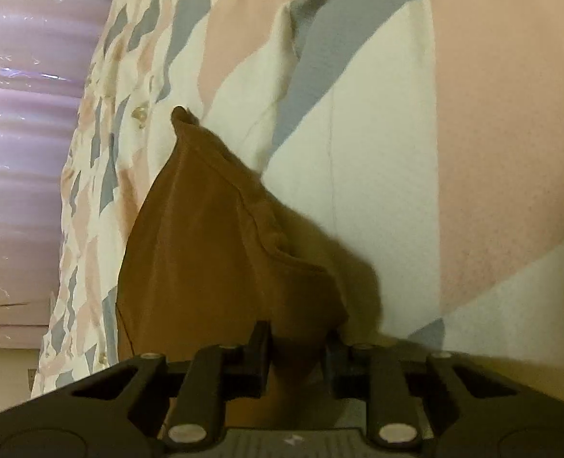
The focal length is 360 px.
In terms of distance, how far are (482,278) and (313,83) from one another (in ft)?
0.377

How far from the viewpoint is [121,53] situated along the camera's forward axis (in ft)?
1.890

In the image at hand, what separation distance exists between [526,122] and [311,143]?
0.304 feet

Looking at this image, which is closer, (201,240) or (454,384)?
(454,384)

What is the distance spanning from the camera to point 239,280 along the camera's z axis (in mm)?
161

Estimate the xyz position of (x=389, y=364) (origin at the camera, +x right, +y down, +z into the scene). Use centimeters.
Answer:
(2.7, 3.4, 8.3)

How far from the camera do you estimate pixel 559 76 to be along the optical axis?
7.2 cm

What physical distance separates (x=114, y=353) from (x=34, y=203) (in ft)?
4.615

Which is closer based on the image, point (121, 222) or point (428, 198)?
point (428, 198)

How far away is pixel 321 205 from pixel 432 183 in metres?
0.051

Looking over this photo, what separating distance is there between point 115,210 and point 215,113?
0.252 meters

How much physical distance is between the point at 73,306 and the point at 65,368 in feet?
0.782

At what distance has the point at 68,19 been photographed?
3.797ft

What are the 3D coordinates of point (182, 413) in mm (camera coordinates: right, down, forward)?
(-20, 36, 63)

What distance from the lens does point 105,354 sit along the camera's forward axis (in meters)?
0.471

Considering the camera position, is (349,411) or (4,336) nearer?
(349,411)

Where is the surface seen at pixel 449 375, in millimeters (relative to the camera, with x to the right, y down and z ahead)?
(39, 34, 72)

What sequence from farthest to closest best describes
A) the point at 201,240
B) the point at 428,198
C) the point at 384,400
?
1. the point at 201,240
2. the point at 428,198
3. the point at 384,400

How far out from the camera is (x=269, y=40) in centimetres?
19.7

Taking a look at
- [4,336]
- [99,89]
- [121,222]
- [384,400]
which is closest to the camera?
[384,400]

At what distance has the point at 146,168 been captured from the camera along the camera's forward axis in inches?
13.82

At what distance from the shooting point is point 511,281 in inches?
3.27

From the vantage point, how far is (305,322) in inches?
4.55
